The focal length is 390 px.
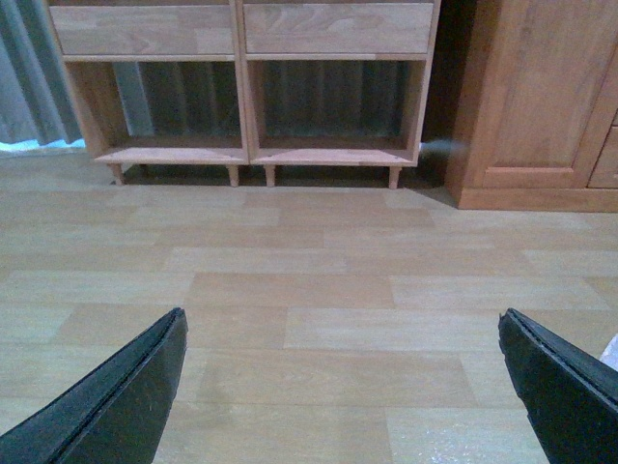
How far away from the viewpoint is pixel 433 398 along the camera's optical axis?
0.68 metres

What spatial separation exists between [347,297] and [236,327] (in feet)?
0.87

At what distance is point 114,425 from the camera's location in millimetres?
70

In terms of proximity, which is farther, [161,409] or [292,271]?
[292,271]

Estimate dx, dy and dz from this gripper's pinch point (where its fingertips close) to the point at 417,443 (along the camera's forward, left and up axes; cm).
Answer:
(51.0, -16.6, -30.8)

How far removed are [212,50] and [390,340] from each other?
0.99 m

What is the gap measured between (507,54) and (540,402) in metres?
1.20

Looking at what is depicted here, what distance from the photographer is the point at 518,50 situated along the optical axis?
1.03 metres

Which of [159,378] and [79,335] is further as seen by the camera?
[79,335]

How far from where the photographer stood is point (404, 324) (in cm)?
83.8

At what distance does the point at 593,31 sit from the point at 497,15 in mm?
259

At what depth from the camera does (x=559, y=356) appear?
79 mm

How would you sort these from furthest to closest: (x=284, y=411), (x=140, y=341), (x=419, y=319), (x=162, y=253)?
(x=162, y=253), (x=419, y=319), (x=284, y=411), (x=140, y=341)

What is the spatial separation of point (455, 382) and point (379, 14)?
1.01m

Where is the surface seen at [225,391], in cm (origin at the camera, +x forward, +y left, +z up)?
(69.2, 15.1, -28.1)

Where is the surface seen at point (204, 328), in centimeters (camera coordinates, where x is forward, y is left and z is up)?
(82.2, 22.5, -19.6)

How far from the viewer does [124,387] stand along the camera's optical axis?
0.238ft

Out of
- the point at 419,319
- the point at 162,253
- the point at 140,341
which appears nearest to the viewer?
the point at 140,341

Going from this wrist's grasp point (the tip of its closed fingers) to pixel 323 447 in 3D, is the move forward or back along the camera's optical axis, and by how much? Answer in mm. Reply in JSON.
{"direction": "forward", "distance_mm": 504}

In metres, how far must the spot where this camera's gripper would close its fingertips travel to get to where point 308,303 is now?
0.80

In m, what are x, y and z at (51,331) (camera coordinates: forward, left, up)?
(0.803, 0.543, -0.199)

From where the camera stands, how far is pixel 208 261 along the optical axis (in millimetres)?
1022

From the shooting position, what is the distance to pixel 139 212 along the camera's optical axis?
123.8 centimetres

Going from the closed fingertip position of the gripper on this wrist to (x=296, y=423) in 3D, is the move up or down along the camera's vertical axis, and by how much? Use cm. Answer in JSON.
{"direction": "down", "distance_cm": 29.1}

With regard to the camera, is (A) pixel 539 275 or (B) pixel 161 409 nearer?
(B) pixel 161 409

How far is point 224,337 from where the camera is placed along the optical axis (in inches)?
31.58

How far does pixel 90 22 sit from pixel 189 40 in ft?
1.00
